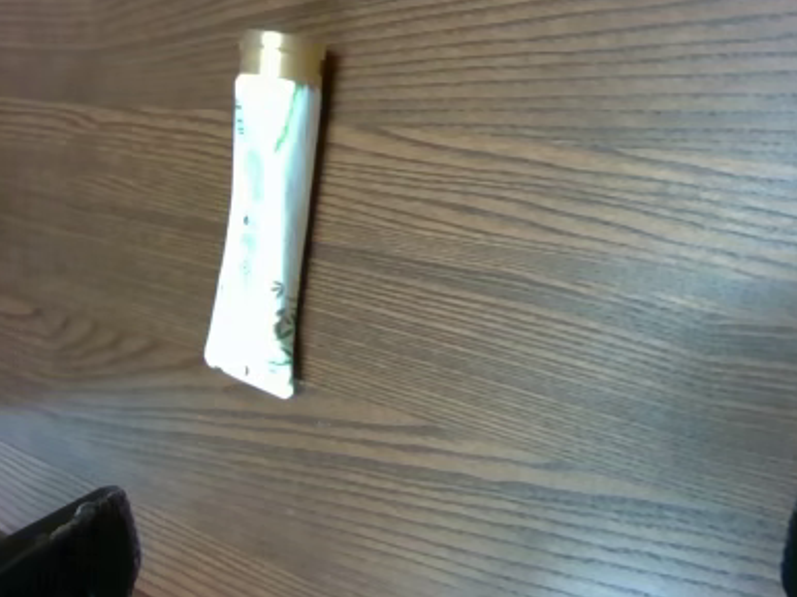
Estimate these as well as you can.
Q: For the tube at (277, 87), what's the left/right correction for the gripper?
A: It comes to 10.2 cm left.
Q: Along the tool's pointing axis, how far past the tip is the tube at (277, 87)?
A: 31.3 cm.
